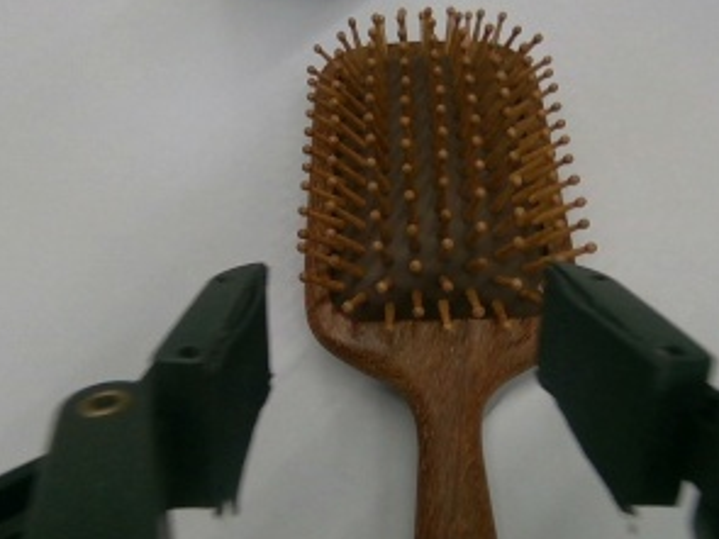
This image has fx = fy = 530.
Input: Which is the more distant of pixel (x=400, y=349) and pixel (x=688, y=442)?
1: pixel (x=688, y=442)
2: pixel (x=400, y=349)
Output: 2
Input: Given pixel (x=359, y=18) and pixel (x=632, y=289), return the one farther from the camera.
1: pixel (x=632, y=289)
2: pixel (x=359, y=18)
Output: 2
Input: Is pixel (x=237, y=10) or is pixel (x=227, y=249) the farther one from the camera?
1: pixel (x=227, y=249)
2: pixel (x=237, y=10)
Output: 2
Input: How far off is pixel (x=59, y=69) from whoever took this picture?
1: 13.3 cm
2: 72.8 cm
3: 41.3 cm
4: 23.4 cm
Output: 4
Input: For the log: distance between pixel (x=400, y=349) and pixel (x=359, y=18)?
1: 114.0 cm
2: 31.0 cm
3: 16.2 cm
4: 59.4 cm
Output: 3
